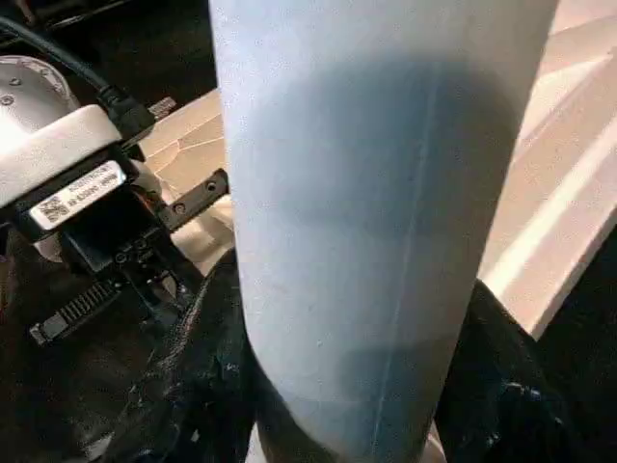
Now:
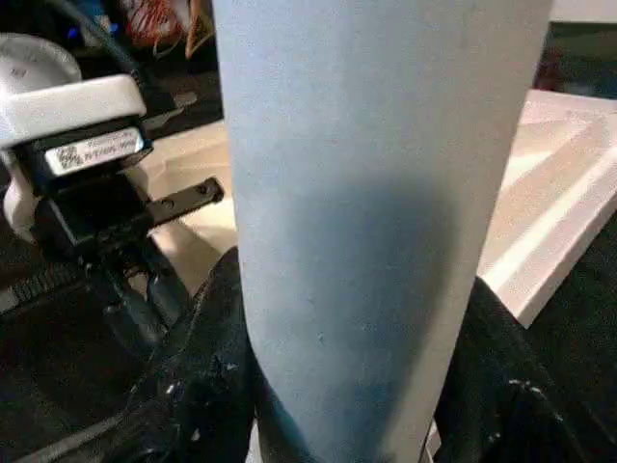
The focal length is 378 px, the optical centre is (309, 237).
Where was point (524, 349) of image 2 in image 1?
on the gripper
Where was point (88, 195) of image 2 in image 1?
[100, 229]
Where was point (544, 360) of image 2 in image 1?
on the gripper
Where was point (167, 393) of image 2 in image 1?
on the gripper
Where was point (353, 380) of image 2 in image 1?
moved
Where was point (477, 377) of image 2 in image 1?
on the gripper
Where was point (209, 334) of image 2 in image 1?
on the gripper
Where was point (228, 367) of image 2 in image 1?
on the gripper
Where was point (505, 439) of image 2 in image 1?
on the gripper
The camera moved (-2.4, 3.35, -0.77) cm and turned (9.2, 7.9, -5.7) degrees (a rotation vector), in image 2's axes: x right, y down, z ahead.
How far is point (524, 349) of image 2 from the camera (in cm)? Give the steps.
Match in image 1: it moves with the camera, so can't triangulate
Estimated depth ≈ 6.5 cm
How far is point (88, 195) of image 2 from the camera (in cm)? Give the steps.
Match in image 1: (100, 229)
Lens distortion: small
Without the rotation = (100, 229) rotated by (-9.2, -7.9, 5.7) degrees = (23, 266)
Shift in y = 266 - 195 = 71 px
Pixels from centre = 266 - 237 = 29 px
Depth = (focal length * move down - pixels from centre * move ahead) / shift = (378 * 3.35 - 29 * (-0.77)) / 71 = (1266.3 - (-22.33)) / 71 = 1288.63 / 71 = 18.1 cm
